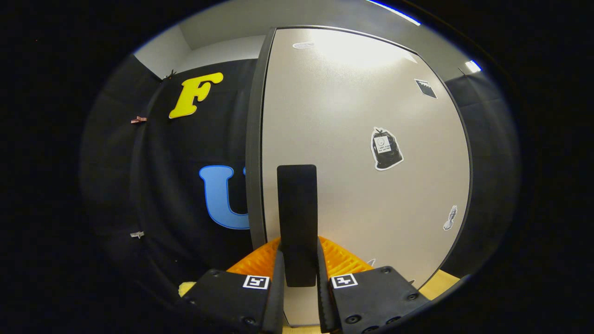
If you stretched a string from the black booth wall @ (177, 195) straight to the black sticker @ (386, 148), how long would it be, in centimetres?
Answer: ~72.1 cm
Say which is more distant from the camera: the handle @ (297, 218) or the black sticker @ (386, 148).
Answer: The black sticker
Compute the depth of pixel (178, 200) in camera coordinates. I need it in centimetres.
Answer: ~48.4 cm
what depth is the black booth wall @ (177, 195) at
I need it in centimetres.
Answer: ~48.5 cm
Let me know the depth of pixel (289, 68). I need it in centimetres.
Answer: ~14.8 cm
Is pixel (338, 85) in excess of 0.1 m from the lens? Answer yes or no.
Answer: Yes
